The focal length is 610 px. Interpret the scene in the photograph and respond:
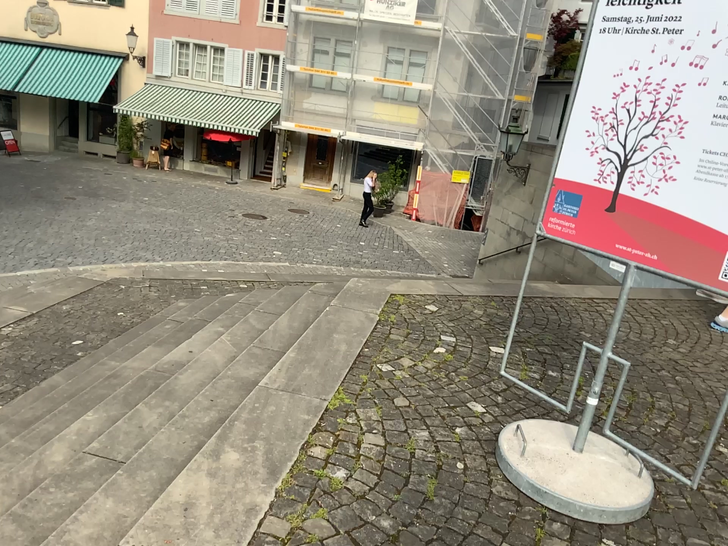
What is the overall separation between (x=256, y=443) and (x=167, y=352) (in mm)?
2168

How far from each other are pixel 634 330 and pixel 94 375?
4.02 meters

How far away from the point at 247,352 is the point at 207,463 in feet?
4.97

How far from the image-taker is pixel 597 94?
2434mm

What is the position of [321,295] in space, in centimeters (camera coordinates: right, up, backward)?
(-29, -18, -475)

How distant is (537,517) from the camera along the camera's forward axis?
2.32 m

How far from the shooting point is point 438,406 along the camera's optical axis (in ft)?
9.78

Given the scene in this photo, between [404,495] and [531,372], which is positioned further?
[531,372]

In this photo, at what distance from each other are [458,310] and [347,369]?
5.02ft

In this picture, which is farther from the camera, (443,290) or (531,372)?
(443,290)

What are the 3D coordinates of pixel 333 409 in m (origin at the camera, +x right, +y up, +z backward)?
(-0.12, -0.62, -2.77)

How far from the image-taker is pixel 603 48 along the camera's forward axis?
2418mm

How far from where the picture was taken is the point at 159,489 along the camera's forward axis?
89.2 inches

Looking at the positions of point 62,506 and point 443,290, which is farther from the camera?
point 443,290

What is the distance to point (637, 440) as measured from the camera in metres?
3.05

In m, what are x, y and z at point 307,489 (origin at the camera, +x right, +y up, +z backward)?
(-0.18, -0.78, -2.19)

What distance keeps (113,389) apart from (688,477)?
3.18 metres

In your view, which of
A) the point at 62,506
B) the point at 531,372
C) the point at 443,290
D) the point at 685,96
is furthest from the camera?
the point at 443,290

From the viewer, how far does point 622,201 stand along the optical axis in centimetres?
235

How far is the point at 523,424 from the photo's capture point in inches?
108

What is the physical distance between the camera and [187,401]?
318 cm

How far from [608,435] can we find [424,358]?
3.58ft

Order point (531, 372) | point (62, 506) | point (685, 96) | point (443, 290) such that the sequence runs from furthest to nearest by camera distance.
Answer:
point (443, 290), point (531, 372), point (62, 506), point (685, 96)
